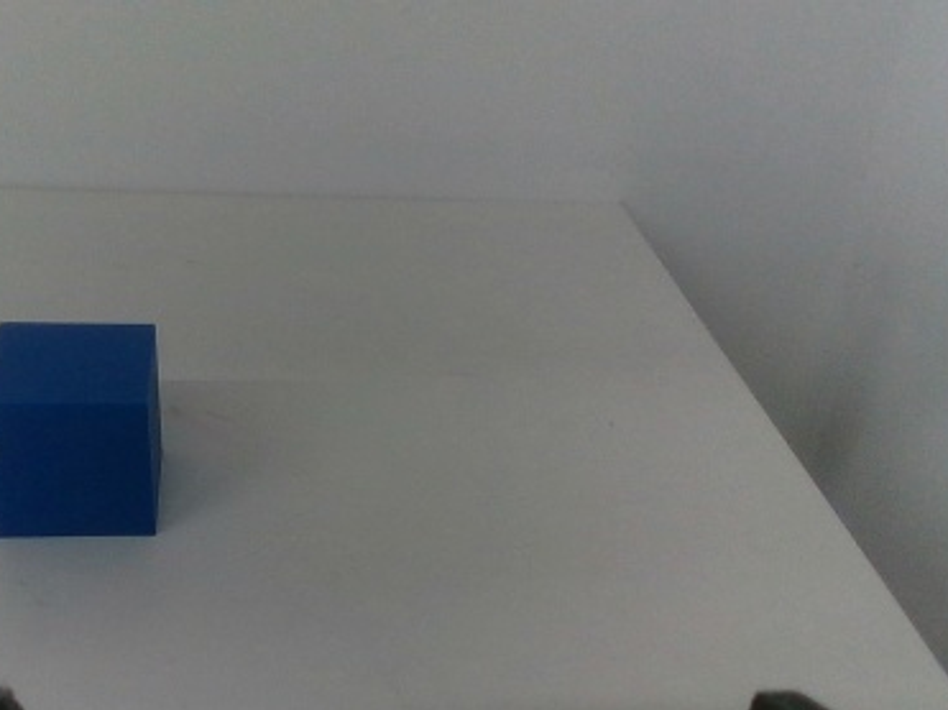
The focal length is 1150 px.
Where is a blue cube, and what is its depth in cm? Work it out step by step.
Pixel: (72, 427)
Edge pixels: (67, 325), (67, 535)
Apparent size = 535 - 325 = 210 px
Actual size ≈ 7.0 cm
Distance from the camera = focal length × actual size / apparent size = 1150 × 7.0 / 210 = 38.3 cm
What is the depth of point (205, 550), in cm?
38.0
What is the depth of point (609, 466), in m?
0.435
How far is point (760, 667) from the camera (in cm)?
34.6
